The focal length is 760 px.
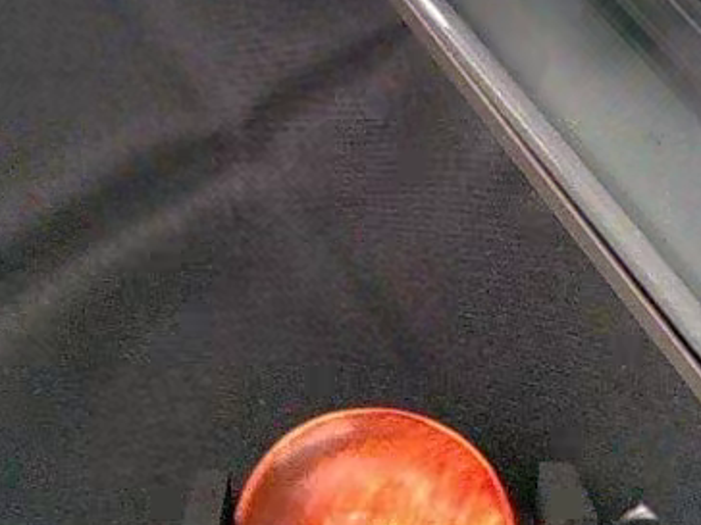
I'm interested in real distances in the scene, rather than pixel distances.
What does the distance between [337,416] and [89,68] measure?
12.9cm

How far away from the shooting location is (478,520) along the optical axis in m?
0.170

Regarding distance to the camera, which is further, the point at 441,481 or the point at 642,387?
the point at 642,387

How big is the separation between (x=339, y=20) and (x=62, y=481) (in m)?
0.150

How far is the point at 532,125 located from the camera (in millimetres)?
204

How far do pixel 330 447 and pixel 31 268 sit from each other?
0.313 feet

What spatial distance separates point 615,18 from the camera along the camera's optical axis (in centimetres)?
21.9

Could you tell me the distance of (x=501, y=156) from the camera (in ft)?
0.712

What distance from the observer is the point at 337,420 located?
0.171 m

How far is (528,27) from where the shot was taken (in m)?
0.217

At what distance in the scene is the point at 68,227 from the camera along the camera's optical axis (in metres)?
0.207

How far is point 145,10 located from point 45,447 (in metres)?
0.129

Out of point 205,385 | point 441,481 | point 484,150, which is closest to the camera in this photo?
point 441,481

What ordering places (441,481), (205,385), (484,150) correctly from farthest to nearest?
(484,150)
(205,385)
(441,481)

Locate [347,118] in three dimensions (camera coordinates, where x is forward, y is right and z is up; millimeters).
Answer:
(219, -1, 42)

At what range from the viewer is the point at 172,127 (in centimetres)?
21.6

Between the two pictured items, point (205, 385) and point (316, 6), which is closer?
point (205, 385)

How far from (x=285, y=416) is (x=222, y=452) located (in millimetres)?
18

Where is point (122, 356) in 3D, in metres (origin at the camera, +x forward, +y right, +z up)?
(0.198, -0.059, -0.024)

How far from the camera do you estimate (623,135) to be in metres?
0.209

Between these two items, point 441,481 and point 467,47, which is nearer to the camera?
point 441,481

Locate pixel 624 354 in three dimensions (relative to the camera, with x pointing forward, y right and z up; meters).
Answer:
(0.202, 0.072, -0.024)

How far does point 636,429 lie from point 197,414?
0.112 meters
